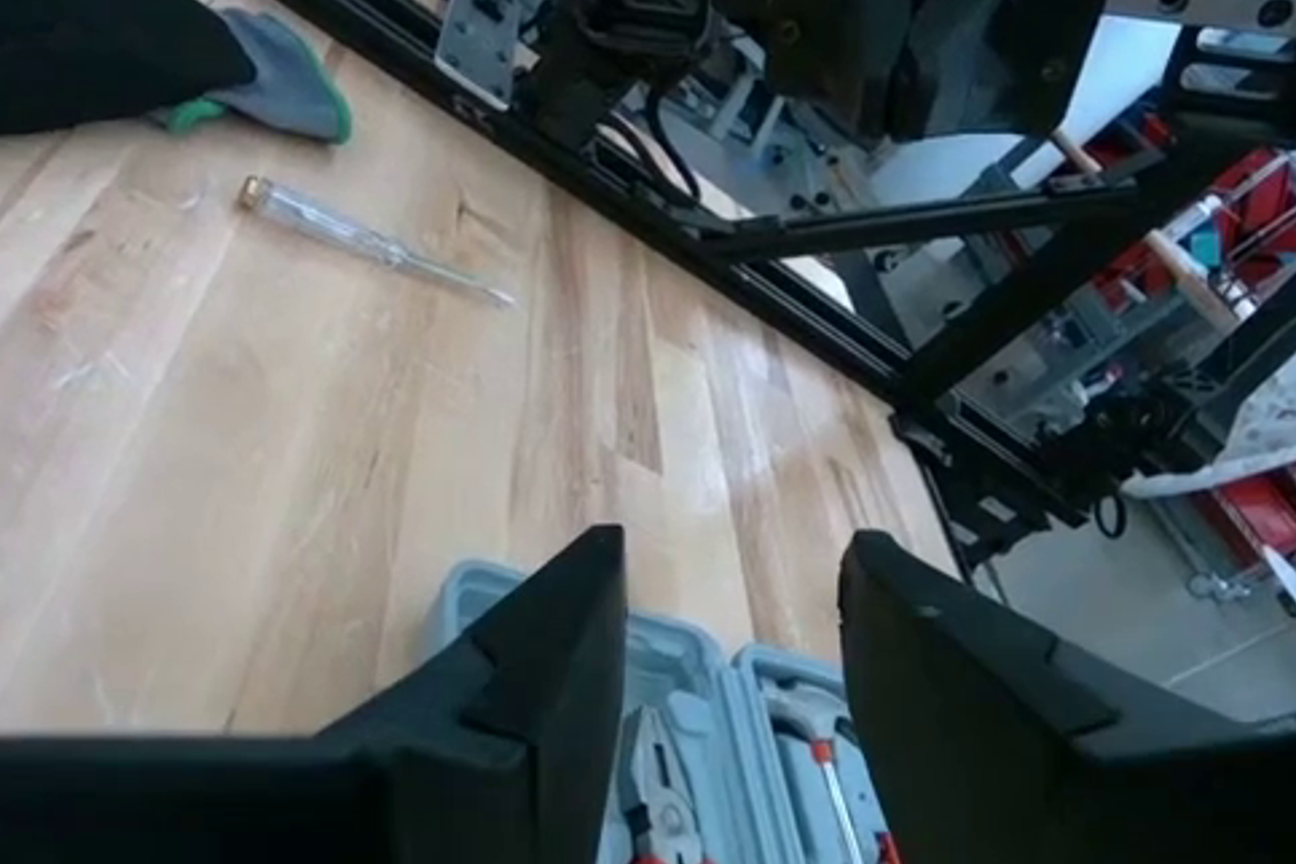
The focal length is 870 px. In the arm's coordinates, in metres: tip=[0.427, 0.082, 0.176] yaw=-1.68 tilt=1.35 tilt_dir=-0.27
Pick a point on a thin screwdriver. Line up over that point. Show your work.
Thin screwdriver: pixel (374, 237)
Spot straight below the gripper: below the picture
Gap right in the picture ≈ -0.065 m
Gap up in the picture ≈ 0.290 m
Picture right, in the arm's axes = (cos(yaw), sin(yaw)) = (cos(-1.68), sin(-1.68)) = (-0.109, -0.994)
Picture up, in the arm's axes = (-sin(yaw), cos(yaw)) = (0.994, -0.109)
Move = gap right · picture right + gap up · picture up = -0.065 · (-0.109, -0.994) + 0.290 · (0.994, -0.109) = (0.295, 0.033) m
New position = tip + move = (0.427, 0.082) + (0.295, 0.033) = (0.722, 0.115) m
Length of the move = √(0.295² + 0.033²) = 0.297 m
Lined up already (within 0.02 m)? 0.297 ≥ 0.02, so no
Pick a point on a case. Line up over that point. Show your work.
Case: pixel (685, 733)
Spot straight below the gripper: below the picture
Gap right in the picture ≈ 0.111 m
Gap up in the picture ≈ 0.108 m
Picture right, in the arm's axes = (cos(yaw), sin(yaw)) = (cos(-1.68), sin(-1.68)) = (-0.109, -0.994)
Picture up, in the arm's axes = (-sin(yaw), cos(yaw)) = (0.994, -0.109)
Move = gap right · picture right + gap up · picture up = 0.111 · (-0.109, -0.994) + 0.108 · (0.994, -0.109) = (0.095, -0.122) m
New position = tip + move = (0.427, 0.082) + (0.095, -0.122) = (0.522, -0.040) m
Length of the move = √(0.095² + (-0.122)²) = 0.155 m
Lined up already (within 0.02 m)? 0.155 ≥ 0.02, so no
